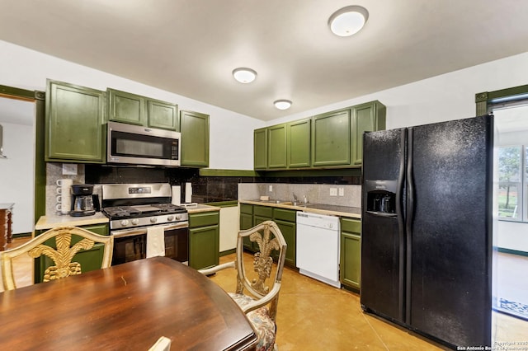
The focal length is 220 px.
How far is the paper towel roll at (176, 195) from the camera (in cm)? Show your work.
Edges: (176, 185), (176, 204)
True size ≈ 27.9 cm
Size in the image = 204 - 185 = 19 px
Depth = focal length * true size / size in the image = 220 * 27.9 / 19 = 323.1 cm
